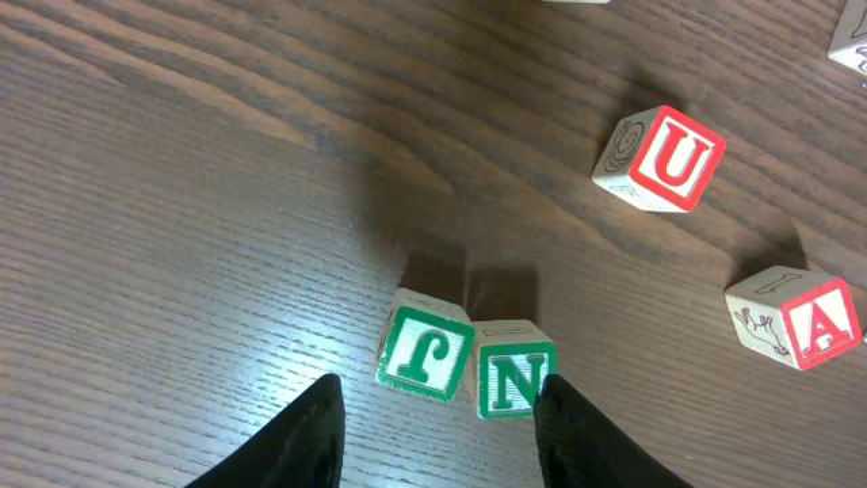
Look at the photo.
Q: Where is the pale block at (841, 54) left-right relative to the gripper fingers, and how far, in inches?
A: Roughly 7.0 in to the right.
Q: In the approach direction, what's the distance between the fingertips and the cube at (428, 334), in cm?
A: Estimated 5.6 cm.
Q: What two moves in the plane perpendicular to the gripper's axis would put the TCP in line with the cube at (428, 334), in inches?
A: The gripper should go 0.1 in to the left and 1.0 in down.
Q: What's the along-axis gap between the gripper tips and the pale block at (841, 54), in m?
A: Around 0.137 m to go.
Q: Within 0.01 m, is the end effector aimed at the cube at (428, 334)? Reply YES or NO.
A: NO
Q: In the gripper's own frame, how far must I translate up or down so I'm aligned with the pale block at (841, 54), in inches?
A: Shift 2.5 in up.
